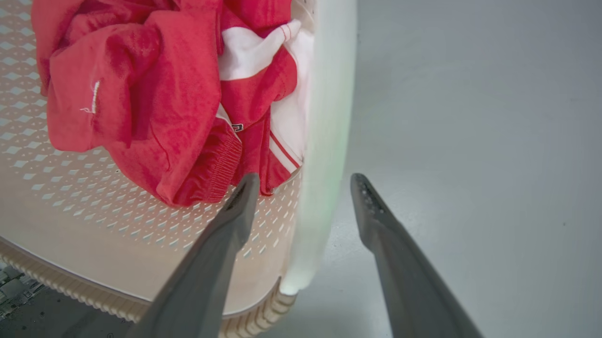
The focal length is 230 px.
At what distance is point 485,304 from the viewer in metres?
0.271

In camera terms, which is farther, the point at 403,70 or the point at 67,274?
the point at 403,70

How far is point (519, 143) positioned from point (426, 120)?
0.092 m

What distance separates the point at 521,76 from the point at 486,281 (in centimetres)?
22.8

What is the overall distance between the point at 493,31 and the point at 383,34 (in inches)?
3.65

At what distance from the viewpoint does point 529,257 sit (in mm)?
248

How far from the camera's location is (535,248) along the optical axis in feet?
0.800

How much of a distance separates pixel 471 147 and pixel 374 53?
0.436 feet

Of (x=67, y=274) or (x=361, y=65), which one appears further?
(x=361, y=65)

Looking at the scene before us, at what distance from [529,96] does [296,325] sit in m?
0.390

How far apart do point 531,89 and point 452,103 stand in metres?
0.068

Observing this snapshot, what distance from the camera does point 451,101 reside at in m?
0.217

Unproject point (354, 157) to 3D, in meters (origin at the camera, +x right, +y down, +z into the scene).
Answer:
(0.060, -0.010, 0.252)

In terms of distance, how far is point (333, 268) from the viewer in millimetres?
292

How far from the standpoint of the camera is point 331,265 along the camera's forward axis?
0.951 ft

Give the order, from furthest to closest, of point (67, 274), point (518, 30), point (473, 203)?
1. point (473, 203)
2. point (518, 30)
3. point (67, 274)

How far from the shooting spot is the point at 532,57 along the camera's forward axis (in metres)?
0.192

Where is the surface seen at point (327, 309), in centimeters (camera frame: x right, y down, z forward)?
(3.9, 19.7, 31.4)

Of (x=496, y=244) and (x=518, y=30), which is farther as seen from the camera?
(x=496, y=244)

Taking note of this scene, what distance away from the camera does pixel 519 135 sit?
214 mm

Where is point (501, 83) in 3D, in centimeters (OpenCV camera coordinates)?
(18.4, -7.5, 20.4)

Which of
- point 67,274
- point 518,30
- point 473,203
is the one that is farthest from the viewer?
point 473,203

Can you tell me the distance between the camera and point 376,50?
0.215m
